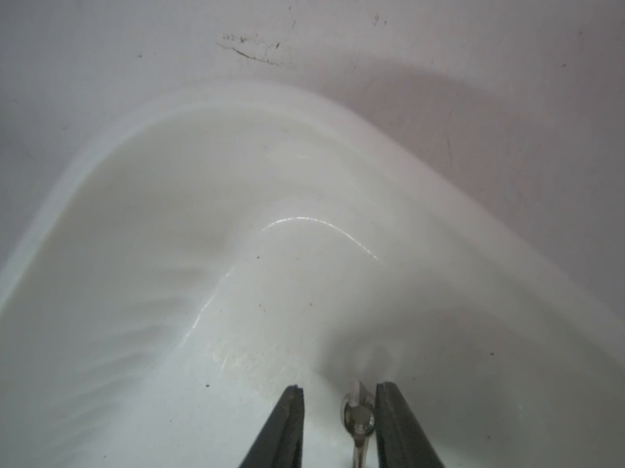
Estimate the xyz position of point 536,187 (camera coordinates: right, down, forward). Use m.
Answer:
(0.084, -0.016, 0.099)

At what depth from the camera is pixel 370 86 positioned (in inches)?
4.25

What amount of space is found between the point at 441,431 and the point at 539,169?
0.326 feet

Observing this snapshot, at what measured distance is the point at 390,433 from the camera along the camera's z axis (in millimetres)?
70

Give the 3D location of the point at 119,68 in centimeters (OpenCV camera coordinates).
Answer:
(-9.0, -7.2, 12.3)

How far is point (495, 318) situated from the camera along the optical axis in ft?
0.323

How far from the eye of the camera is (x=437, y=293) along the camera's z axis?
0.328 feet

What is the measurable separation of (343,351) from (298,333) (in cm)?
2.0

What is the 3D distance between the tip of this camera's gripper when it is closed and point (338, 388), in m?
0.014

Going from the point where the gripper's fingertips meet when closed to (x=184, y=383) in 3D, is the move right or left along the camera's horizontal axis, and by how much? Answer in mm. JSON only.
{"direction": "left", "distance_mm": 61}

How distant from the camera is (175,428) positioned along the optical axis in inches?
4.52

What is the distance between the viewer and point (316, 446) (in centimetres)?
10.6

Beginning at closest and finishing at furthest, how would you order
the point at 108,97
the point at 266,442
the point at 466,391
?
the point at 266,442 → the point at 466,391 → the point at 108,97

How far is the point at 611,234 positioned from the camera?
9.6 cm

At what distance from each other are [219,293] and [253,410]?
0.160 feet

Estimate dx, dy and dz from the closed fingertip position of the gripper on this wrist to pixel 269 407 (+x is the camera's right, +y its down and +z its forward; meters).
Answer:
(-0.022, 0.015, 0.016)

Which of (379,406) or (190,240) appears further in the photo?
(190,240)

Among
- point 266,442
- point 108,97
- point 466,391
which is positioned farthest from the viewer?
point 108,97

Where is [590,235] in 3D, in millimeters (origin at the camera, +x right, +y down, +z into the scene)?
(102, 0, 97)

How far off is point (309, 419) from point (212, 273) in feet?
0.228

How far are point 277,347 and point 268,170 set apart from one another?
6.8 centimetres

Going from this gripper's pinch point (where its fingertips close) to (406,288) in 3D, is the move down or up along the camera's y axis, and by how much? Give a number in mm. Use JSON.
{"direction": "up", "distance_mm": 33}

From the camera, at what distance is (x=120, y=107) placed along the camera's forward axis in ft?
0.397

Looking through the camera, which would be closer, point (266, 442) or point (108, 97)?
point (266, 442)

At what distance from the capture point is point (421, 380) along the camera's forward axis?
3.95 inches

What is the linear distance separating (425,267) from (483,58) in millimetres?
79
